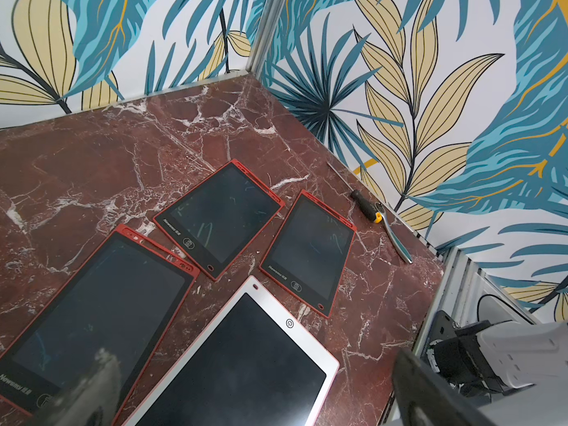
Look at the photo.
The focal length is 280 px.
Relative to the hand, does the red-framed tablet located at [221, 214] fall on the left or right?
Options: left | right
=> left
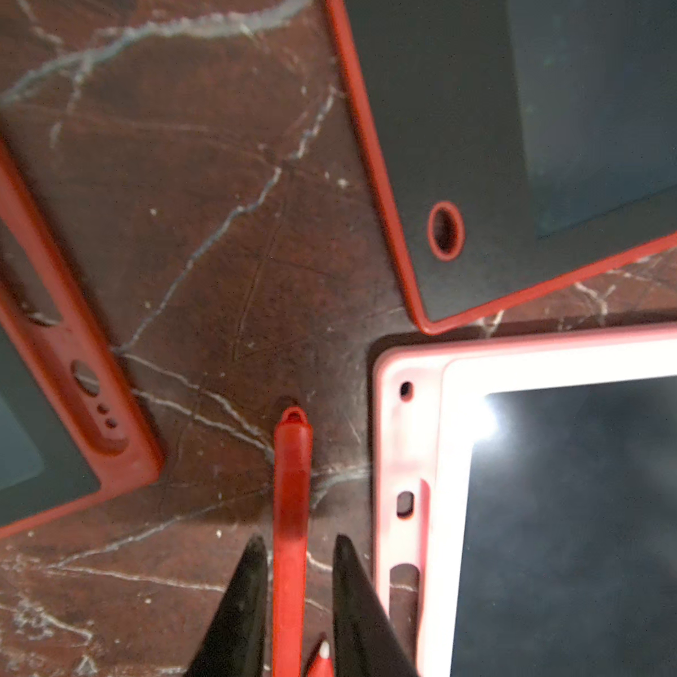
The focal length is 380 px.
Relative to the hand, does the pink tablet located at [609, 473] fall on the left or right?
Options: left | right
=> right
